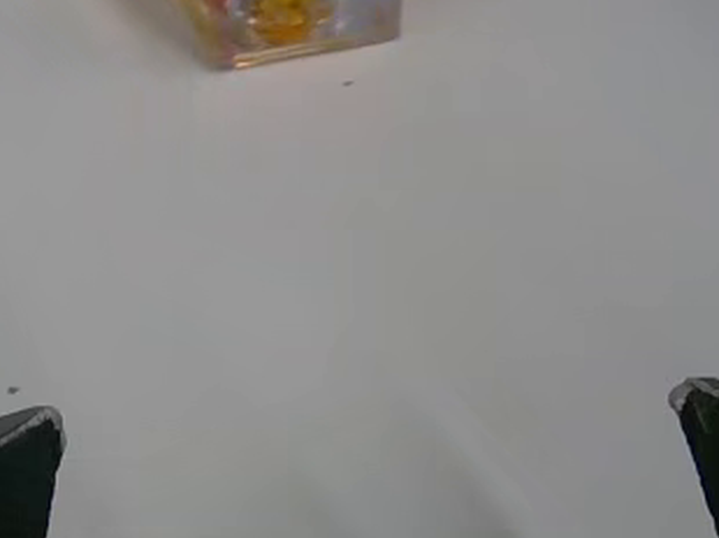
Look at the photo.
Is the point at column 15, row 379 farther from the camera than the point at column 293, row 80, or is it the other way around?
the point at column 293, row 80

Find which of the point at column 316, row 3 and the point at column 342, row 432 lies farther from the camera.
the point at column 316, row 3

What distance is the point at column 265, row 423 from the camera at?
15.0 centimetres

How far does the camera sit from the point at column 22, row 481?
8.5 centimetres

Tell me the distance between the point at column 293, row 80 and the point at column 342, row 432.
11.0 centimetres

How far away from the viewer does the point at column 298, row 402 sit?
15.4 centimetres

